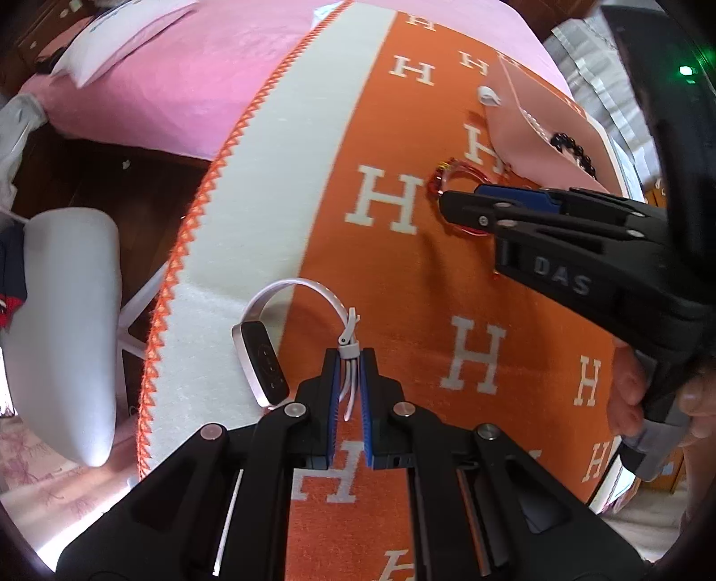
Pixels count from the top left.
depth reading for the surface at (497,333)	163 mm.
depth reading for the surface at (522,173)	196 mm.
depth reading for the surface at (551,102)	204 mm.
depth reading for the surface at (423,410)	76 mm.
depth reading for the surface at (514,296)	172 mm.
